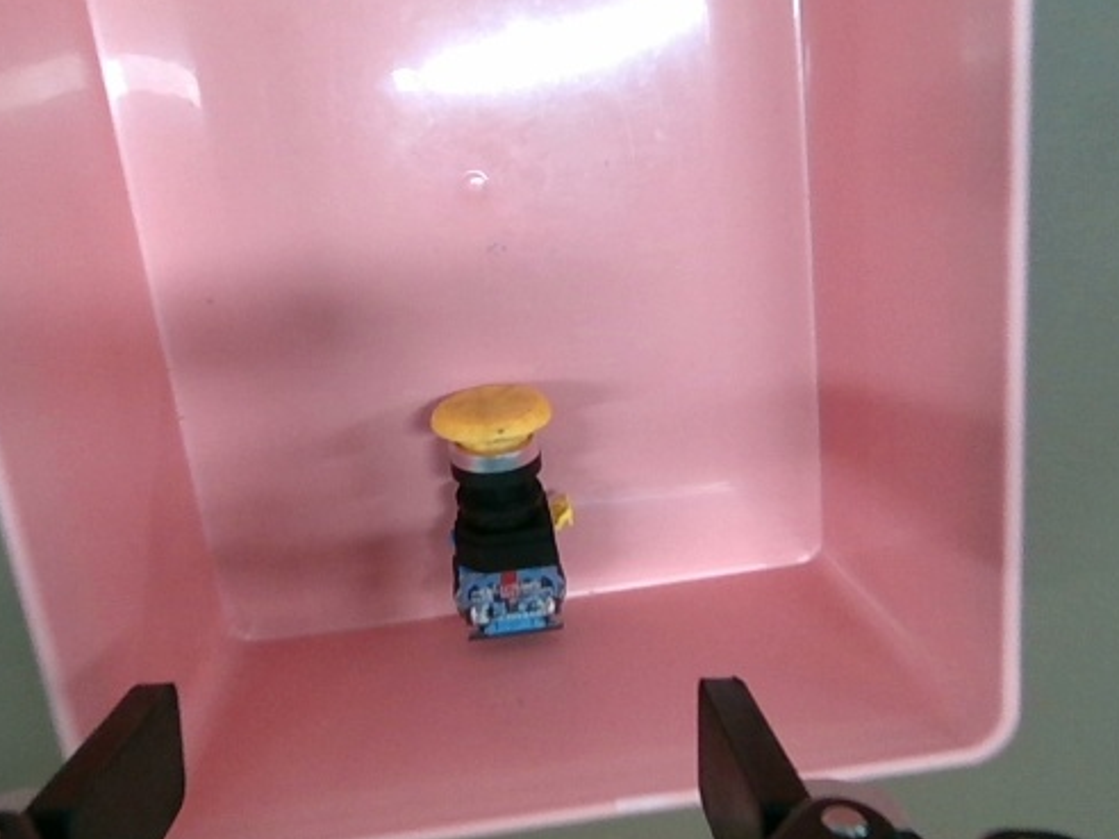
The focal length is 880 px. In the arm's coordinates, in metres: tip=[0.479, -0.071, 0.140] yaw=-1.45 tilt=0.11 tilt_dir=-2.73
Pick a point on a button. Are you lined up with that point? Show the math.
Button: pixel (499, 510)
Spot straight below the gripper: (448, 477)
Gap right in the image: about 0.016 m
Gap up in the image: about -0.009 m
Image right, in the arm's axes = (cos(yaw), sin(yaw)) = (cos(-1.45), sin(-1.45)) = (0.121, -0.993)
Image up, in the arm's axes = (-sin(yaw), cos(yaw)) = (0.993, 0.121)
Move = gap right * image right + gap up * image up = 0.016 * (0.121, -0.993) + (-0.009) * (0.993, 0.121) = (-0.007, -0.017) m
New position = tip + move = (0.479, -0.071) + (-0.007, -0.017) = (0.472, -0.088) m
Length of the move = sqrt((-0.007)^2 + (-0.017)^2) = 0.018 m
Lined up (within 0.02 m)? 0.018 < 0.02, so yes
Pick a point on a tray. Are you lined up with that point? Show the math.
Tray: pixel (901, 169)
Spot straight below the gripper: (448, 477)
Gap right in the image: about 0.123 m
Gap up in the image: about 0.095 m
Image right, in the arm's axes = (cos(yaw), sin(yaw)) = (cos(-1.45), sin(-1.45)) = (0.121, -0.993)
Image up, in the arm's axes = (-sin(yaw), cos(yaw)) = (0.993, 0.121)
Move = gap right * image right + gap up * image up = 0.123 * (0.121, -0.993) + 0.095 * (0.993, 0.121) = (0.109, -0.111) m
New position = tip + move = (0.479, -0.071) + (0.109, -0.111) = (0.588, -0.182) m
Length of the move = sqrt(0.109^2 + (-0.111)^2) = 0.156 m
Lined up (within 0.02 m)? 0.156 >= 0.02, so no
